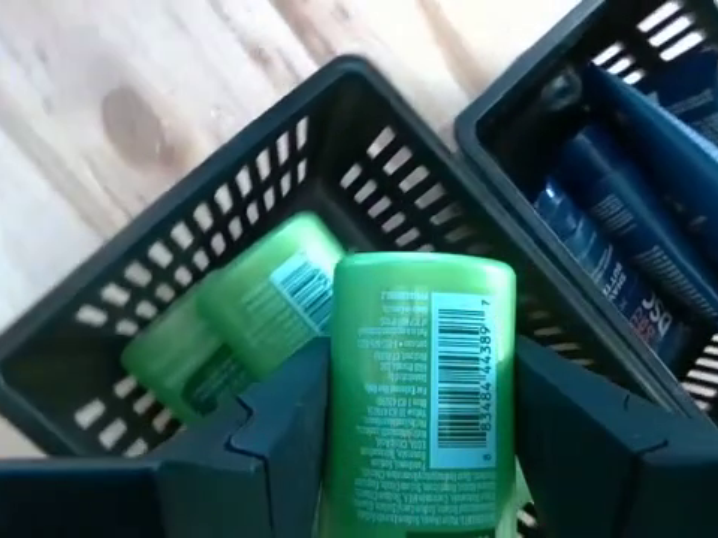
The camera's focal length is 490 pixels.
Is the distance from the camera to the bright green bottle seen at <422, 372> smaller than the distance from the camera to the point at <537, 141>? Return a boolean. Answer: true
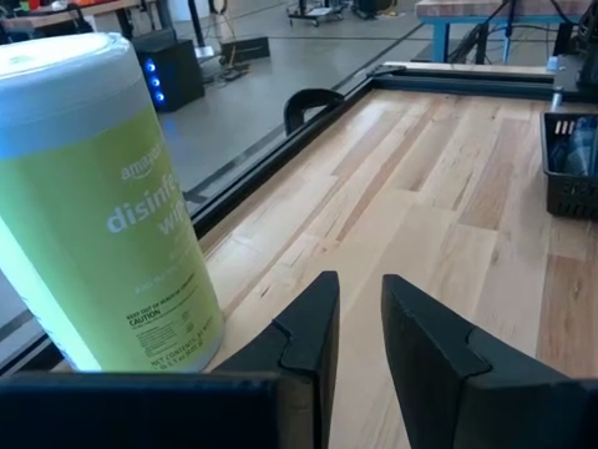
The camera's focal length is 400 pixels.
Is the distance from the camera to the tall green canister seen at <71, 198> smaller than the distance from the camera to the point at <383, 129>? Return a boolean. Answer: true
